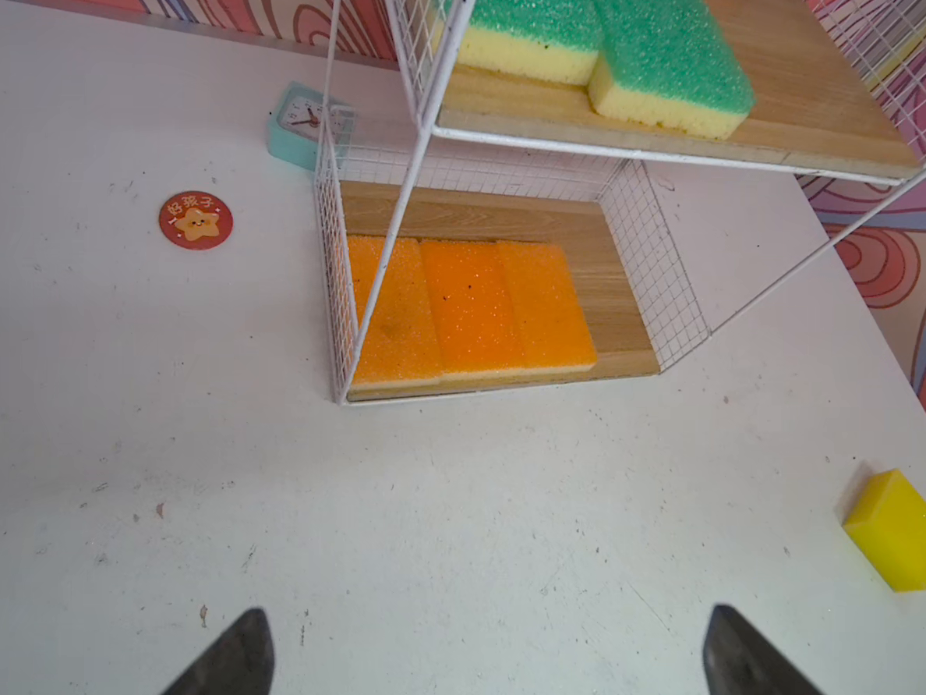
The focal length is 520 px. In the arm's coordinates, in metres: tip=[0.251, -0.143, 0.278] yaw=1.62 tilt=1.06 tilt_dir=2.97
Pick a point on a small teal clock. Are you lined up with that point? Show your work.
Small teal clock: pixel (293, 125)
Going straight down, the gripper lands at: (314, 676)
Offset right in the picture: about -0.082 m
Offset up in the picture: about 0.376 m
Picture right, in the arm's axes = (cos(yaw), sin(yaw)) = (cos(1.62), sin(1.62)) = (-0.049, 0.999)
Picture up, in the arm's axes = (-sin(yaw), cos(yaw)) = (-0.999, -0.049)
Move = offset right * picture right + offset up * picture up = -0.082 * (-0.049, 0.999) + 0.376 * (-0.999, -0.049) = (-0.372, -0.100) m
New position = tip + move = (0.251, -0.143) + (-0.372, -0.100) = (-0.121, -0.243) m
Length of the move = sqrt((-0.372)^2 + (-0.100)^2) = 0.385 m
Lined up (within 0.02 m)? 0.385 >= 0.02, so no
